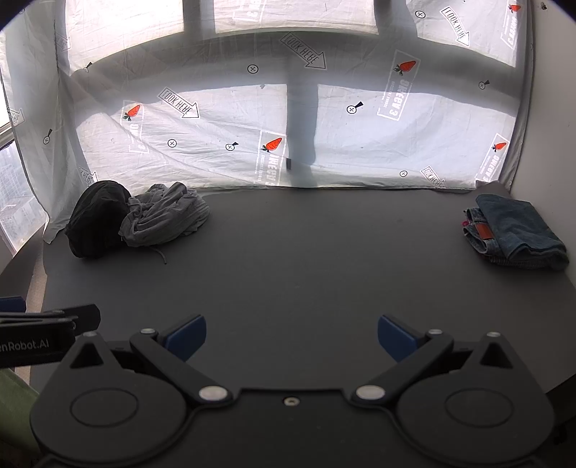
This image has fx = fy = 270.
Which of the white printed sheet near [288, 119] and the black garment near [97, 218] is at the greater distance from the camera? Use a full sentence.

Of the white printed sheet near [288, 119] and the black garment near [97, 218], the more distant from the viewpoint is the white printed sheet.

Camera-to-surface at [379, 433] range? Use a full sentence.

Along the camera's viewing axis, the surface at [379, 433] is 4.3 cm out.

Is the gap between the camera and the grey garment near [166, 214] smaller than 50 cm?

no

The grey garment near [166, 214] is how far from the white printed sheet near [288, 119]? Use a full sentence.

The estimated distance from the grey garment near [166, 214] to the white printed sheet near [288, 119] is 43.3 cm.

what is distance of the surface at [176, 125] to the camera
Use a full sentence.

The distance between the lens and the surface at [176, 125] is 70.8 cm.

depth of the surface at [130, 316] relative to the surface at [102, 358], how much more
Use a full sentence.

The distance from the camera to the surface at [130, 316] exceeds that to the surface at [102, 358] by 44.4 cm.

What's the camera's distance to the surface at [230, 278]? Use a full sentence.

The surface at [230, 278] appears at a camera distance of 58.9 cm.

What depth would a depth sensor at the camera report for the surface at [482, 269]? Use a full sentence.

The camera sees the surface at [482, 269] at a depth of 58.9 cm.

